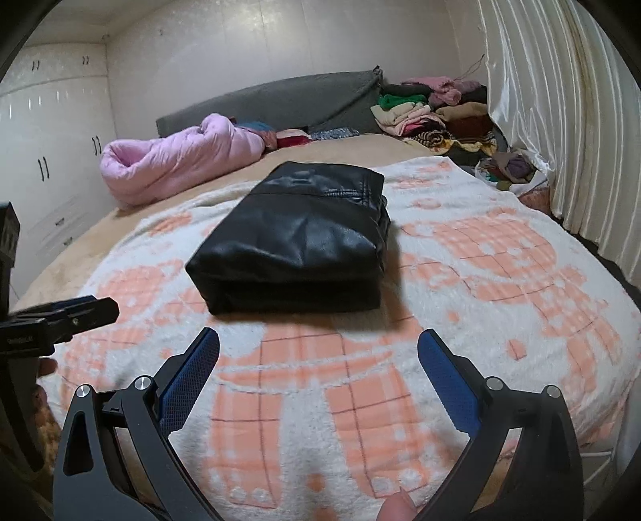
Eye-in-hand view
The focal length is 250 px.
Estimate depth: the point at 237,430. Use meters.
Somewhere near 0.158 meters.
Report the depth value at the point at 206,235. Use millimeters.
Its depth is about 491 millimeters.
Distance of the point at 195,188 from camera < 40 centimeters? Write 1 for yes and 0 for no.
0
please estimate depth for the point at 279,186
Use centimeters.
Roughly 35.5 centimeters from the viewpoint.
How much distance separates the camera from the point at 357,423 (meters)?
Around 0.159 meters.
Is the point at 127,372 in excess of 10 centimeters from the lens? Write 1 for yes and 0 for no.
1
